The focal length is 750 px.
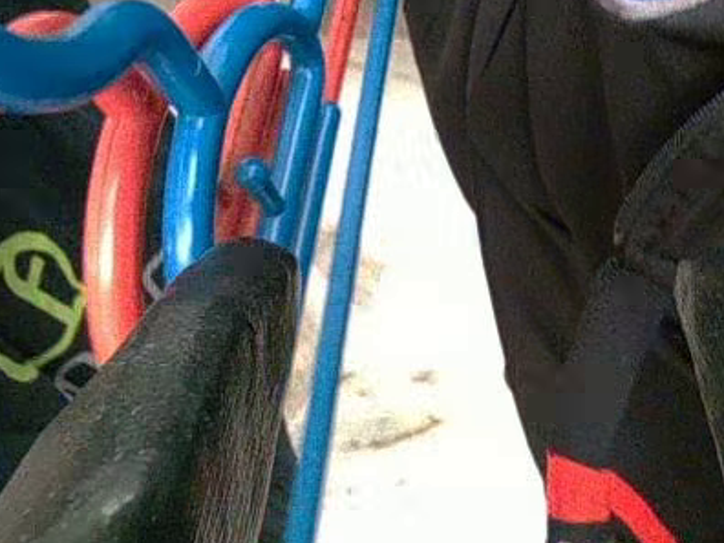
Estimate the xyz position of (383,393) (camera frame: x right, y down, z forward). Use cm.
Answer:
(2.5, 14.2, 89.4)

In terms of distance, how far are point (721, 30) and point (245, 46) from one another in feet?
0.302

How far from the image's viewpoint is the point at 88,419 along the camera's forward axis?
65 mm

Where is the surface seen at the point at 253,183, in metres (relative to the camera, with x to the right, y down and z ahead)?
(-0.021, -0.017, 0.144)

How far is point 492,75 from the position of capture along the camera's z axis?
0.703ft

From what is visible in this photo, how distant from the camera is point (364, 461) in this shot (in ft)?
2.850

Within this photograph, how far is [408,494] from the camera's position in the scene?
845 mm

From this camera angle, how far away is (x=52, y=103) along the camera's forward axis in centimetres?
8.5

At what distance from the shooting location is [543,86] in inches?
7.52

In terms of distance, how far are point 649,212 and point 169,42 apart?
101 millimetres

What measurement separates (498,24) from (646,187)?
7.8 cm

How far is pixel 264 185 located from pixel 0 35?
69 mm

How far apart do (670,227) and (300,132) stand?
0.080m

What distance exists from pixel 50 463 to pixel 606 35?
14.3 cm

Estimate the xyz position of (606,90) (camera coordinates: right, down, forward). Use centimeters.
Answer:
(5.7, -4.3, 16.9)

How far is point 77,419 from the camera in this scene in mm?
66

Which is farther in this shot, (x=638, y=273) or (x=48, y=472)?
(x=638, y=273)

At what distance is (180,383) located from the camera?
6.7 cm

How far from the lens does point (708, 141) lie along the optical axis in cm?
13.5

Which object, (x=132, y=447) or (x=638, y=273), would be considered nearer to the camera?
(x=132, y=447)
